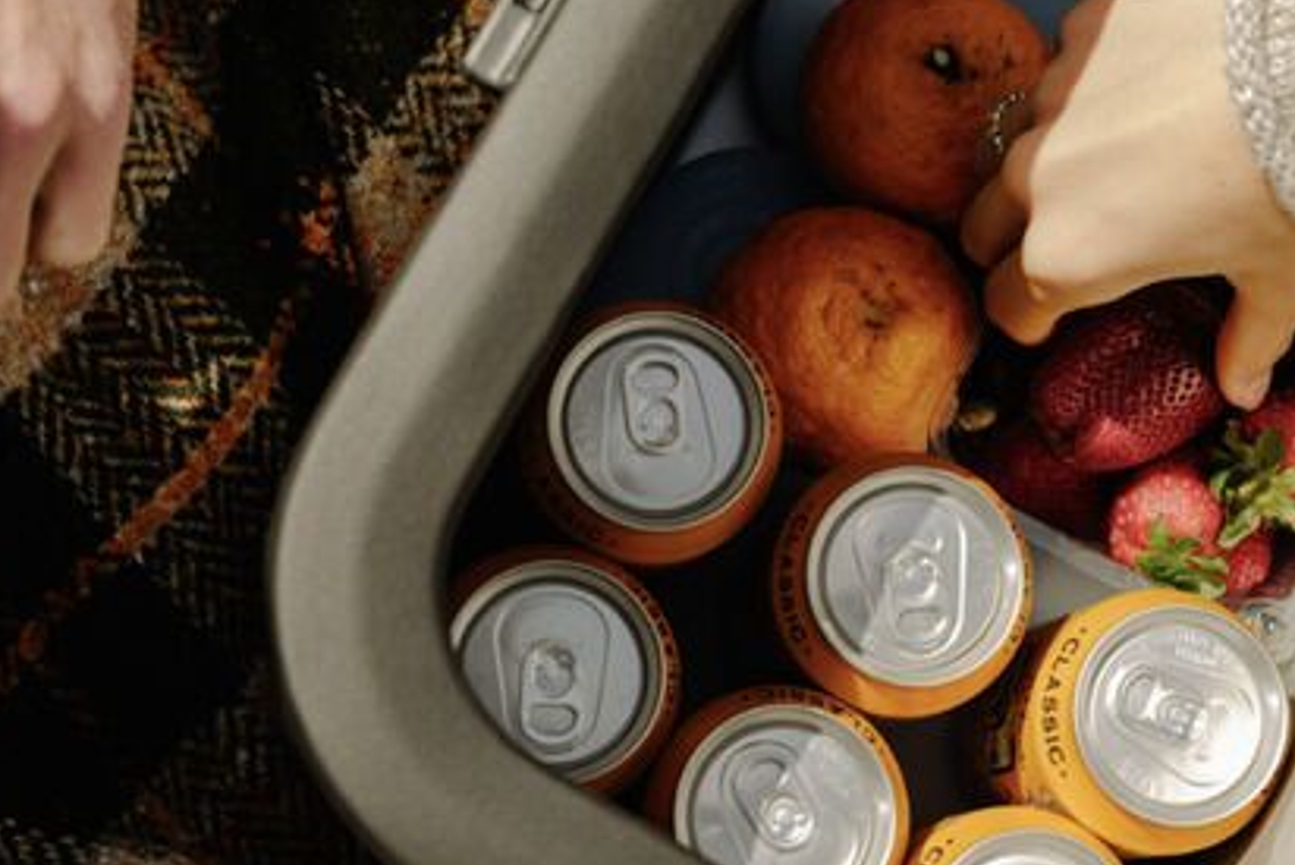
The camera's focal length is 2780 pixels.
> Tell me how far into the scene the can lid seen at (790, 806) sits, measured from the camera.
70.8cm
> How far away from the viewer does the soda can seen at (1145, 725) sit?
72.0cm
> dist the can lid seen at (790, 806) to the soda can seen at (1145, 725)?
9.5cm
